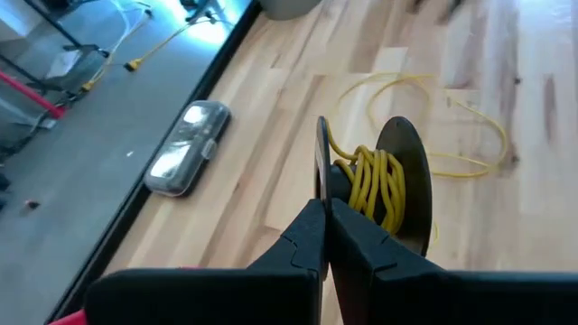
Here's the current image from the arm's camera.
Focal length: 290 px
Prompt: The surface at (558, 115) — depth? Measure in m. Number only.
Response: 0.30

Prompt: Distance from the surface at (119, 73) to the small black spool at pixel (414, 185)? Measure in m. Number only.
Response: 3.16

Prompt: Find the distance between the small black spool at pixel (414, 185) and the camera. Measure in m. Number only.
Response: 0.12

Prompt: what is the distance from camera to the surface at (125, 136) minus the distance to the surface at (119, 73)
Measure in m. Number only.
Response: -0.61

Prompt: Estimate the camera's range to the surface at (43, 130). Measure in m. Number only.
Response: 2.57

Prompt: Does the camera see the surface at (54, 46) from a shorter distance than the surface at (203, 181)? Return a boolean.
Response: False

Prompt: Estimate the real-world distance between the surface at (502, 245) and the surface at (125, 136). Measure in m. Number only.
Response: 2.29

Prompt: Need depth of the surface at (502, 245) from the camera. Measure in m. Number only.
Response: 0.26

